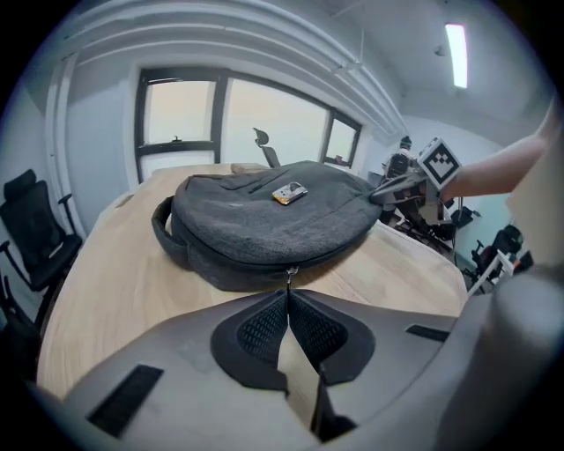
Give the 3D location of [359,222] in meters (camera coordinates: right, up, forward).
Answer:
(0.120, 0.005, 0.193)

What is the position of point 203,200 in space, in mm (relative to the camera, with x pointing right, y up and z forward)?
(-127, 40, 189)

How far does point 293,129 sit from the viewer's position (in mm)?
1612

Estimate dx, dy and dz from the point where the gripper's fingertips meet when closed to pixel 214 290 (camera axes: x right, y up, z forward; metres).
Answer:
(-0.080, -0.014, 0.012)

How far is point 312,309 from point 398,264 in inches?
8.62

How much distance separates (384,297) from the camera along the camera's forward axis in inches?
5.18

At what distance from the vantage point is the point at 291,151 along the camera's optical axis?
69.45 inches

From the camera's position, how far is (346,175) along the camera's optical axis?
30.5cm

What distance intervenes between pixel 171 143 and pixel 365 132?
10.126 feet

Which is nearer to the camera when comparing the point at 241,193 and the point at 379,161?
the point at 241,193

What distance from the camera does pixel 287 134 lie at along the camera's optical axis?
160.9 centimetres

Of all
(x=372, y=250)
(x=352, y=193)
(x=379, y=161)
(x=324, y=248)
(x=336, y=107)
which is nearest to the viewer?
(x=324, y=248)

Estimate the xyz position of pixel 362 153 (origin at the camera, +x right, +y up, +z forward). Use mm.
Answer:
(1553, 1422, 2215)

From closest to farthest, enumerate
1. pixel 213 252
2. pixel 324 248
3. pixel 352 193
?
pixel 213 252, pixel 324 248, pixel 352 193

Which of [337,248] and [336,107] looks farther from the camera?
[336,107]

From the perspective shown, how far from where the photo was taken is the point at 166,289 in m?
0.11

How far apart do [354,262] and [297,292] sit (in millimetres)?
131

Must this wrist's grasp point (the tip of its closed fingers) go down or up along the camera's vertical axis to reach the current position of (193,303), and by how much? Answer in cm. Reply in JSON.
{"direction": "down", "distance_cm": 2.2}

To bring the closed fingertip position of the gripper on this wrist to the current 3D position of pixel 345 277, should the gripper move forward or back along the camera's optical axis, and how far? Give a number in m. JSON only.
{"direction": "forward", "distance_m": 0.049}

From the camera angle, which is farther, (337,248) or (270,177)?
(270,177)

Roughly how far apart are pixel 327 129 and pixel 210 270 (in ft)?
7.98

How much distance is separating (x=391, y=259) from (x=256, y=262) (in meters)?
0.24

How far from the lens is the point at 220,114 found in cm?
109.3

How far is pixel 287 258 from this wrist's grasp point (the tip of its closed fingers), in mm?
25

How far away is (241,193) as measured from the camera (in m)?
0.28

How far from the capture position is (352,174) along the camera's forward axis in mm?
313

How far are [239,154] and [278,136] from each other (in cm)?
58.3
